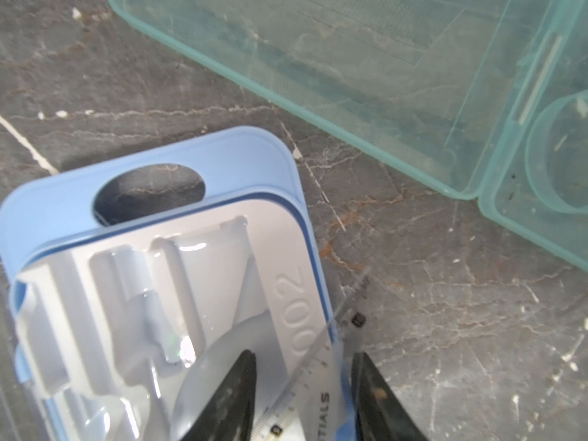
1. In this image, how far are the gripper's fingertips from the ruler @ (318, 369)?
13 mm.
